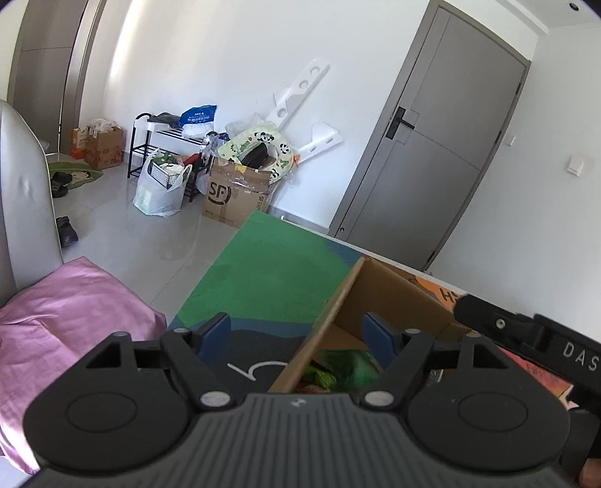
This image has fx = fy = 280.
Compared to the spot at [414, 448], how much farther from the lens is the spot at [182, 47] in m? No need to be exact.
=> 1.4
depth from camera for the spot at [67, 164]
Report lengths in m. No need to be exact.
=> 1.6
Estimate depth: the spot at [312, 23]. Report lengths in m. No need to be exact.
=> 1.3
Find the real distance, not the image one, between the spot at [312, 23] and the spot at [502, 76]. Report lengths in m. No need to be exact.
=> 1.3
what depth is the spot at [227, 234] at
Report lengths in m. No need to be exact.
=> 1.7
